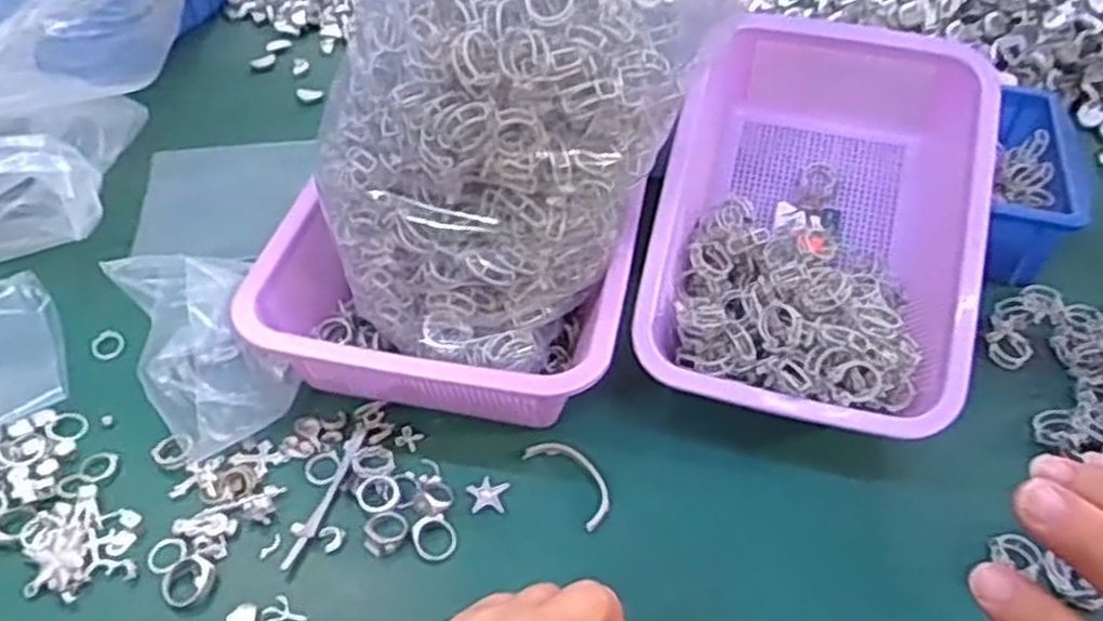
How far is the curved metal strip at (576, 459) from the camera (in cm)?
51.2
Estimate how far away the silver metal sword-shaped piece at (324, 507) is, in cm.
50.0
